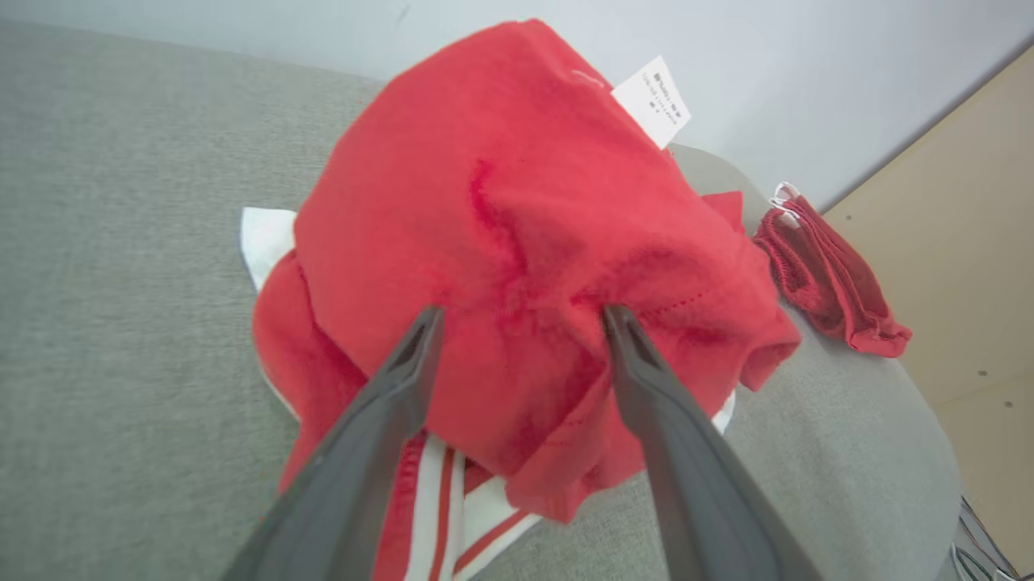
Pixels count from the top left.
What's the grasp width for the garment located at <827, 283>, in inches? 2.7 inches
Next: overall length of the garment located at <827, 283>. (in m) Somewhere around 0.170 meters.
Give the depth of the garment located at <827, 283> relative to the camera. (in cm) Roughly 32.3 centimeters.
